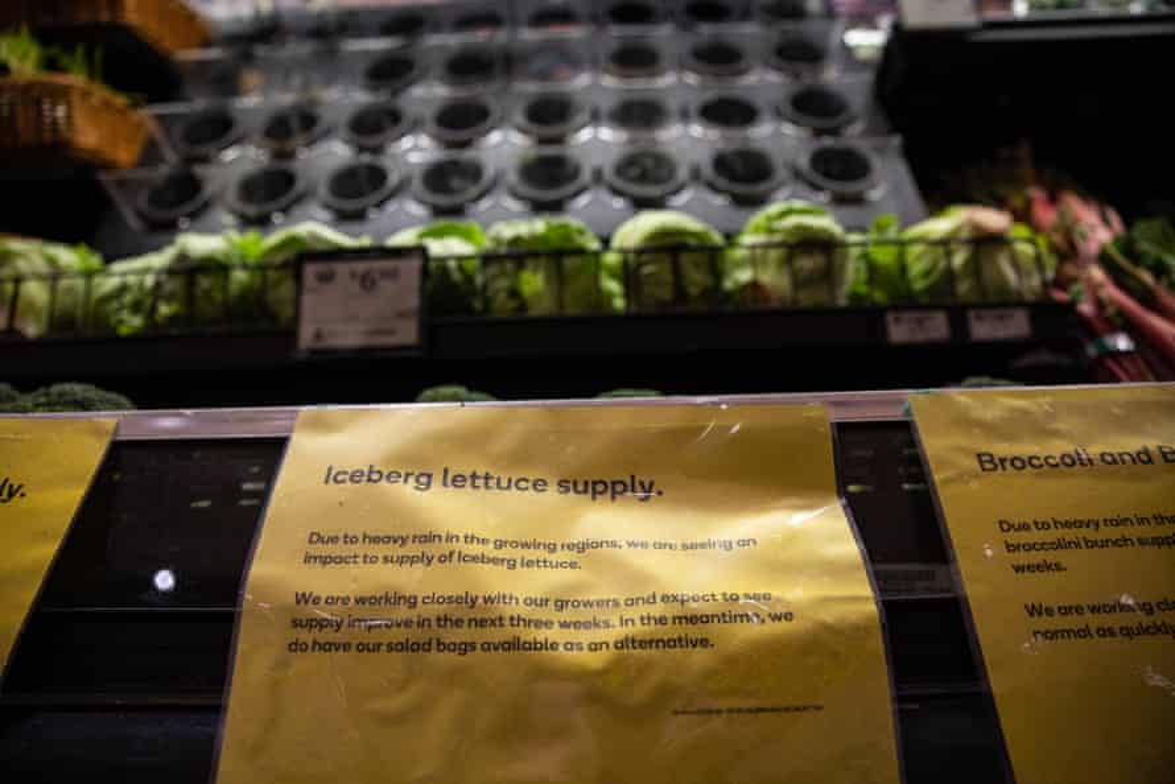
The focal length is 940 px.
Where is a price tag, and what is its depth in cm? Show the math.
Location: (361, 301)
Edges: (299, 316), (421, 287)
Span in the image = √((421 − 299)² + (316 − 287)²) = 125 px
Real span ≈ 14.2 cm
Distance from the camera = focal length × real span ÷ span in the image = 940 × 14.2 ÷ 125 = 106.8 cm
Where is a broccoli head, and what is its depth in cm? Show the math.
Location: (453, 395)
Edges: (417, 395), (497, 399)
Span in the image = √((497 − 417)² + (399 − 395)²) = 80 px
Real span ≈ 8.1 cm
Distance from the camera = focal length × real span ÷ span in the image = 940 × 8.1 ÷ 80 = 95.2 cm
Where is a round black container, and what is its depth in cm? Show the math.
Location: (840, 169)
Edges: (802, 160), (877, 178)
Span in the image = √((877 − 802)² + (178 − 160)²) = 77 px
Real span ≈ 12.3 cm
Distance from the camera = focal length × real span ÷ span in the image = 940 × 12.3 ÷ 77 = 150.2 cm
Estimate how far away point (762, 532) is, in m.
0.689
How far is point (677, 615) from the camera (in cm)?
65.3
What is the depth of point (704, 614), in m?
0.653
